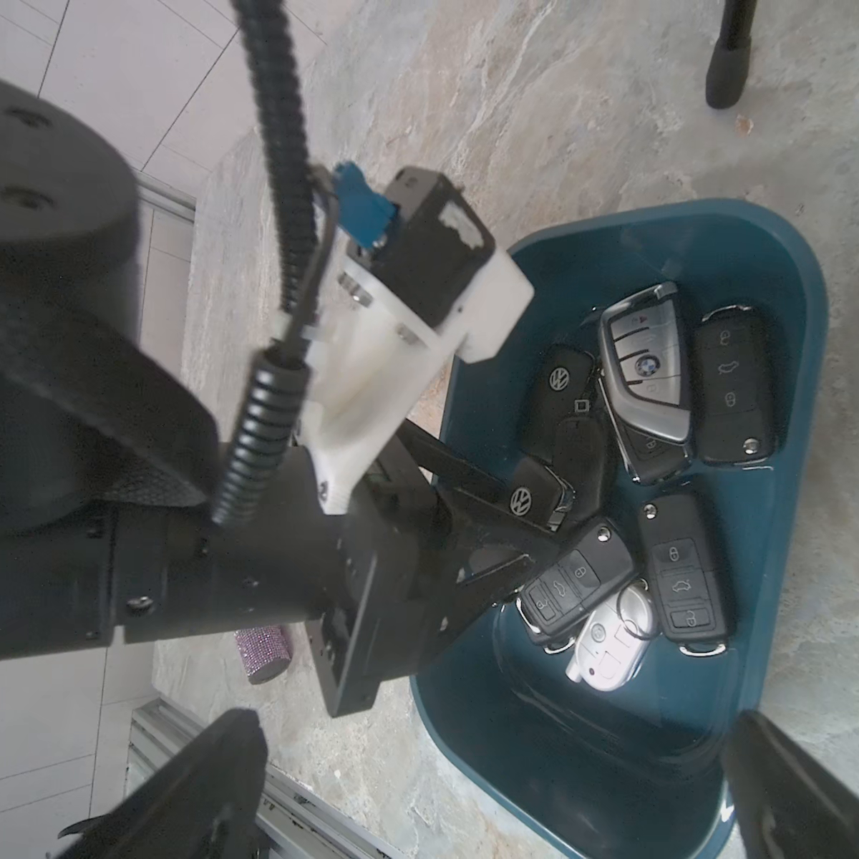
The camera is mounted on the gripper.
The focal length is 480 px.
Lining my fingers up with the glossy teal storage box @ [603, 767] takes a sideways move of 6 centimeters right.
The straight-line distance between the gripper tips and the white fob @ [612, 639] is 17 centimeters.
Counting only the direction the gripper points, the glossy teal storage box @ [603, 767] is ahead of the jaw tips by 9 centimeters.
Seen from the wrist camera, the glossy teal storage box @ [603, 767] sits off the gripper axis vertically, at 15 centimeters down.
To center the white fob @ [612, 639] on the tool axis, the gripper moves 6 centimeters right and 10 centimeters down.
